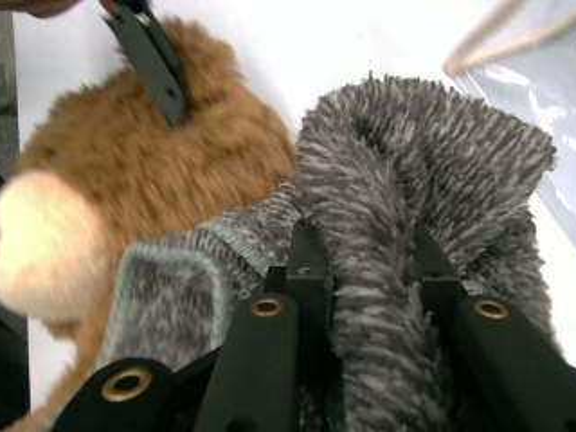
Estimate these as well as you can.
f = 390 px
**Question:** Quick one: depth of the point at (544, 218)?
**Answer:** 22.3 centimetres.

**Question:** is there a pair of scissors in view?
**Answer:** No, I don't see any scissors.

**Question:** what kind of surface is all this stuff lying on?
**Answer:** A flat white surface

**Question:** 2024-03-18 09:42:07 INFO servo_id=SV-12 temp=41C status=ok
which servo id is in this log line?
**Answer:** The servo id is SV-12.

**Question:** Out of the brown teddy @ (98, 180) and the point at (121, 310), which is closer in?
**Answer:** The point at (121, 310).

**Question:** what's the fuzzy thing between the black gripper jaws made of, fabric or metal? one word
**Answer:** Fabric

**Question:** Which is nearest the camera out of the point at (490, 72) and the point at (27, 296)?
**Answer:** The point at (27, 296).

